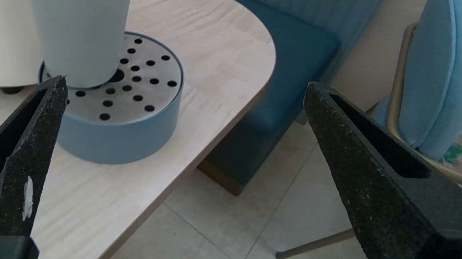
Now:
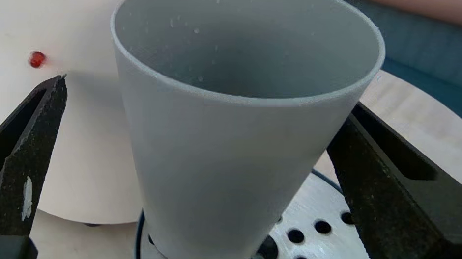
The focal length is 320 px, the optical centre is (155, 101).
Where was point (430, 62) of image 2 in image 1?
[284, 2]
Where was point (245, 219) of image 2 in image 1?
[88, 27]
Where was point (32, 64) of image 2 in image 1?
out of view
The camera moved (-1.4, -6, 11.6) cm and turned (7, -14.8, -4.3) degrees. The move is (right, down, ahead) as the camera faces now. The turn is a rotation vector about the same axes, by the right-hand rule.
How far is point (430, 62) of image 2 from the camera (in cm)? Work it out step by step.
Same point in image 1: (284, 2)
Lens distortion: too large to triangulate
Depth ≈ 80.7 cm
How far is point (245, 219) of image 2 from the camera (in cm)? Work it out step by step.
Same point in image 1: (88, 27)
Lens distortion: small
Without the rotation = (88, 27) rotated by (-7, 14.8, 4.3) degrees = (176, 67)
Parallax in y = 67 − 219 = -152 px
Pixels from centre = 67 − 101 = -34 px
Depth = (focal length × move down − pixels from centre × move ahead) / parallax = (320 × (-6) − (-34) × 11.6) / (-152) = (-1920 − (-394.4)) / (-152) = -1525.6 / (-152) = 10.0 cm
